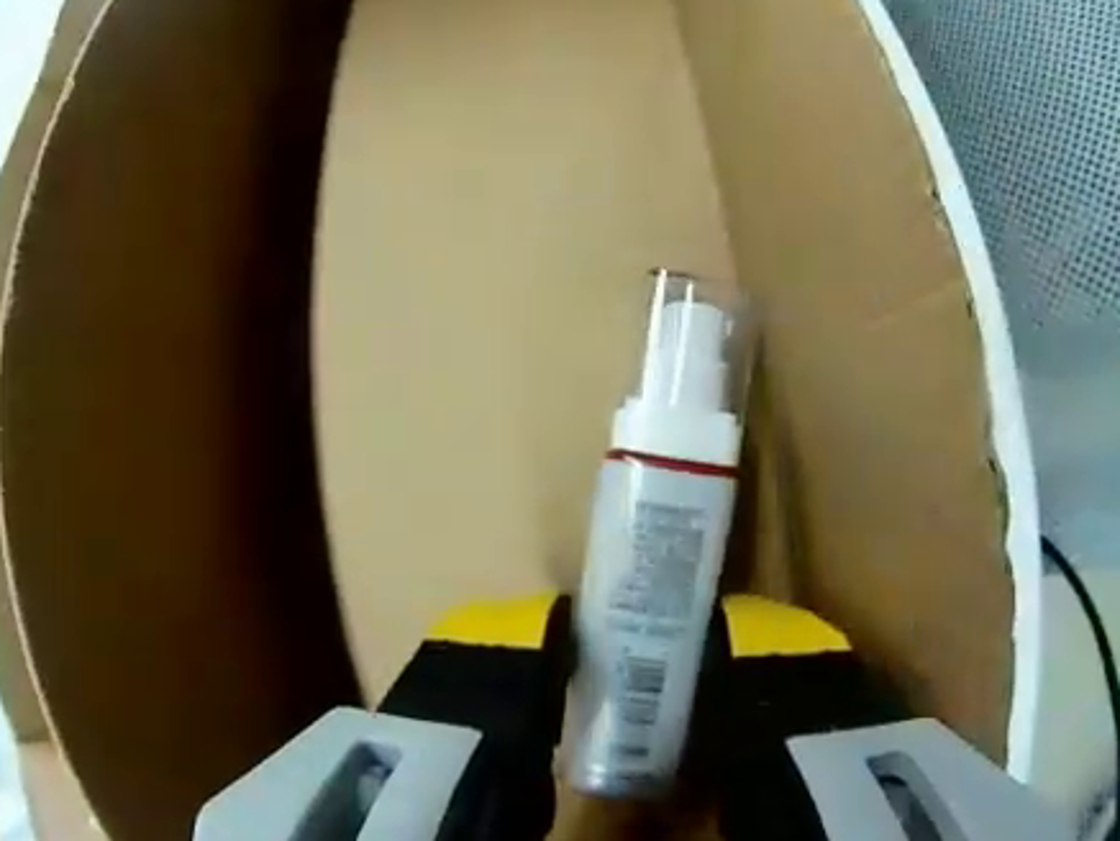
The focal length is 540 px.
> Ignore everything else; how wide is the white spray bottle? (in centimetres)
2.6 cm
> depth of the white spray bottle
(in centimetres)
9.3 cm
